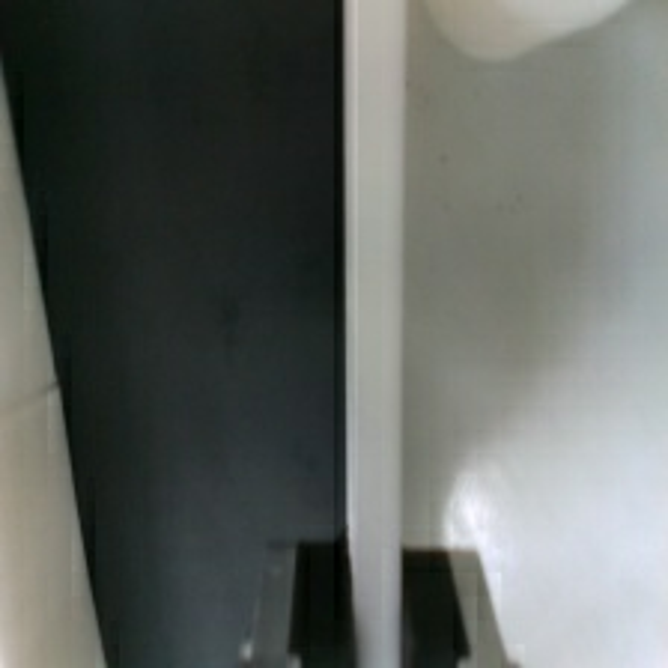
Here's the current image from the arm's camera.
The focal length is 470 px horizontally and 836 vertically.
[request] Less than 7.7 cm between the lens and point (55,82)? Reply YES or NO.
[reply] NO
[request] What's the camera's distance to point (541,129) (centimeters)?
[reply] It's roughly 8.0 cm from the lens.
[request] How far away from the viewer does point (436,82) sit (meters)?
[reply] I'd say 0.081 m.
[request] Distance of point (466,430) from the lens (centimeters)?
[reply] Roughly 8.7 cm.
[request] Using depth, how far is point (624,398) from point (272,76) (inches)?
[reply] Roughly 3.3 in.
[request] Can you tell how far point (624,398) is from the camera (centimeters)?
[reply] 8.4 cm, roughly.
